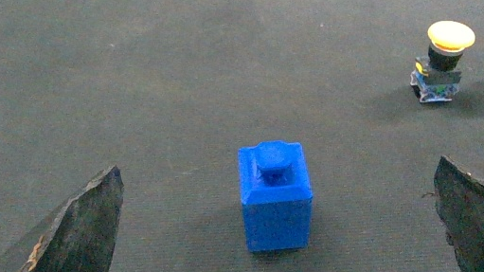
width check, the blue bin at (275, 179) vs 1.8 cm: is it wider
Yes.
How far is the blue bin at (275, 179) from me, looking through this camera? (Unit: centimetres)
Approximately 24.1 cm.
